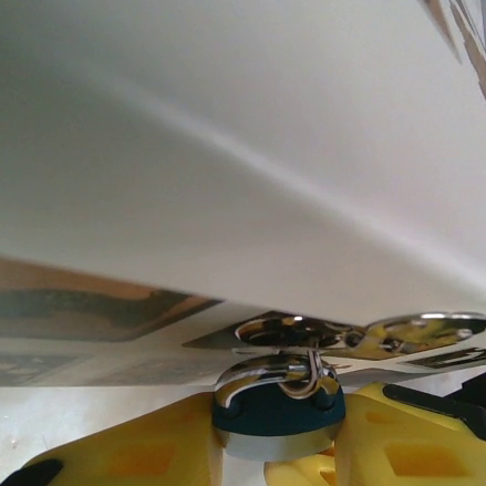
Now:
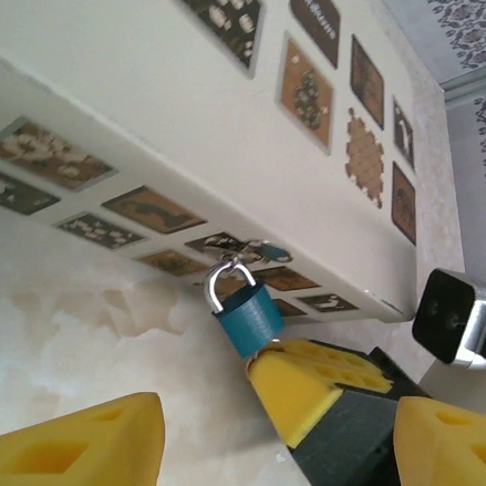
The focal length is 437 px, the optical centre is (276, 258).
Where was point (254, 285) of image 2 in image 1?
moved
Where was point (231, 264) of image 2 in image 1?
moved
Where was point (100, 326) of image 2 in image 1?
out of view
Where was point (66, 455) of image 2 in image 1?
on the gripper
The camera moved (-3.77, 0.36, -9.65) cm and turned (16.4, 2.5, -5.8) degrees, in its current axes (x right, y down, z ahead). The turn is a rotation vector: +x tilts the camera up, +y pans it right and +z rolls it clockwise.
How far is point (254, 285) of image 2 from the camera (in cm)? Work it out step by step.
Same point in image 1: it moved, so can't triangulate
Depth by eye ≈ 18.2 cm
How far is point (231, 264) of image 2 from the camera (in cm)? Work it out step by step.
Same point in image 1: it moved, so can't triangulate
Depth by eye ≈ 17.5 cm
